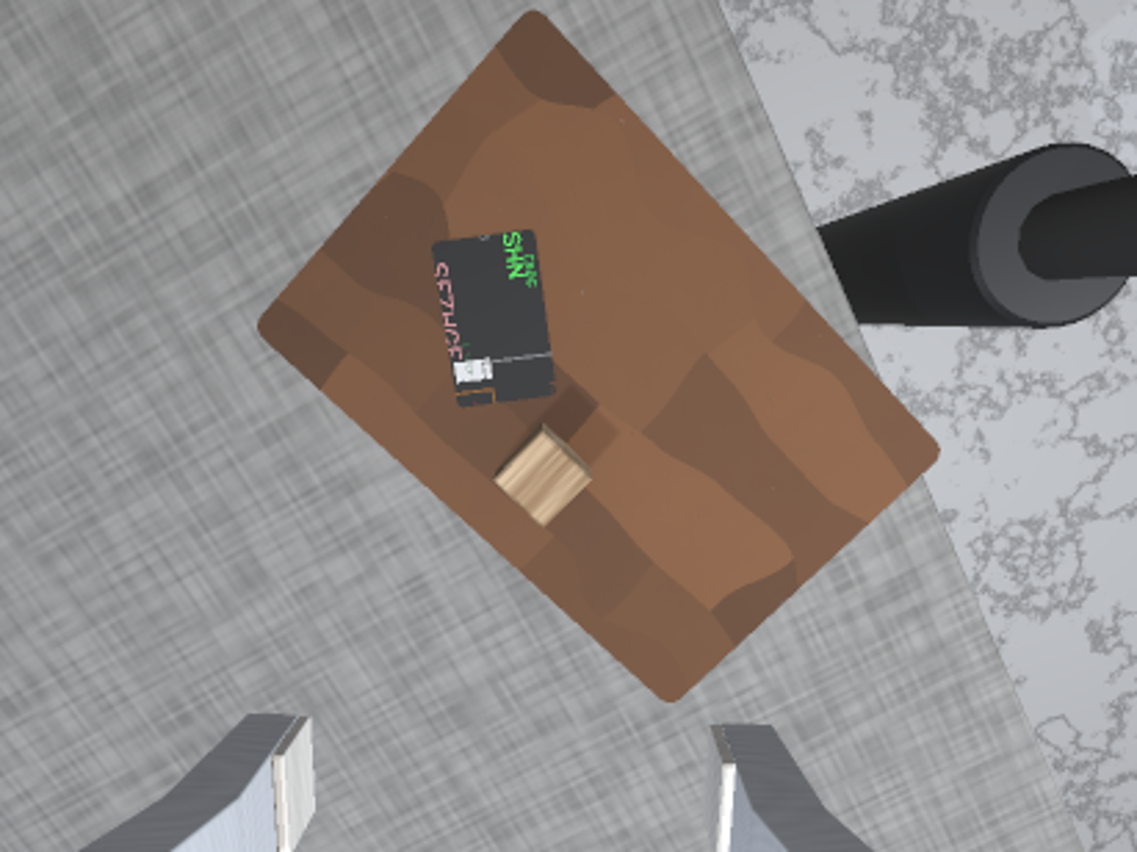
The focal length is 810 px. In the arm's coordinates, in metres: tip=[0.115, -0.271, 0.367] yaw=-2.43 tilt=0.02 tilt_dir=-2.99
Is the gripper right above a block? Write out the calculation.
Block: pixel (543, 474)
Spot straight below the gripper: (542, 481)
Gap right in the picture ≈ 0.000 m
Gap up in the picture ≈ 0.004 m
Picture right, in the arm's axes = (cos(yaw), sin(yaw)) = (cos(-2.43), sin(-2.43)) = (-0.757, -0.653)
Picture up, in the arm's axes = (-sin(yaw), cos(yaw)) = (0.653, -0.757)
Move = gap right · picture right + gap up · picture up = 0.000 · (-0.757, -0.653) + 0.004 · (0.653, -0.757) = (0.003, -0.003) m
New position = tip + move = (0.115, -0.271) + (0.003, -0.003) = (0.118, -0.274) m
Distance to move = √(0.003² + (-0.003)²) = 0.004 m
Lined up (within 0.02 m)? 0.004 < 0.02, so yes
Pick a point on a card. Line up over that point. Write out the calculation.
Card: pixel (493, 316)
Spot straight below the gripper: (542, 481)
Gap right in the picture ≈ -0.028 m
Gap up in the picture ≈ 0.081 m
Picture right, in the arm's axes = (cos(yaw), sin(yaw)) = (cos(-2.43), sin(-2.43)) = (-0.757, -0.653)
Picture up, in the arm's axes = (-sin(yaw), cos(yaw)) = (0.653, -0.757)
Move = gap right · picture right + gap up · picture up = -0.028 · (-0.757, -0.653) + 0.081 · (0.653, -0.757) = (0.074, -0.043) m
New position = tip + move = (0.115, -0.271) + (0.074, -0.043) = (0.189, -0.314) m
Distance to move = √(0.074² + (-0.043)²) = 0.086 m
Lined up before the move (within 0.02 m)? 0.086 ≥ 0.02, so no
